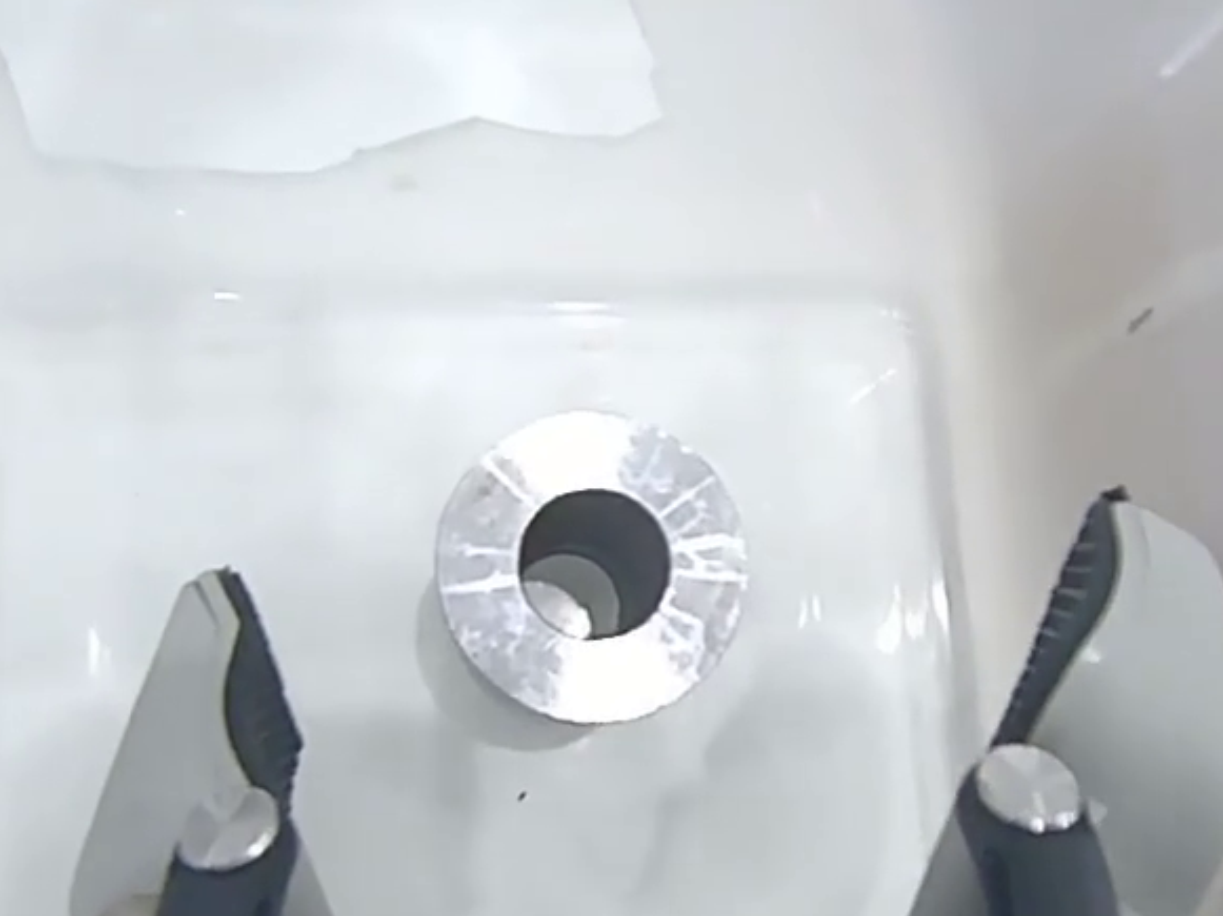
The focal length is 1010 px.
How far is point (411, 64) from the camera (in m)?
0.121
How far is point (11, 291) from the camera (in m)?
0.163
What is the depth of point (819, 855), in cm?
17.1
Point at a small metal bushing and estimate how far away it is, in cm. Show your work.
Position in the image: (586, 535)
Endpoints: (591, 411), (591, 725)
Span in the image = 725 − 411 = 314 px
Actual span ≈ 3.8 cm
Distance from the camera = focal length × actual span / span in the image = 1010 × 3.8 / 314 = 12.2 cm
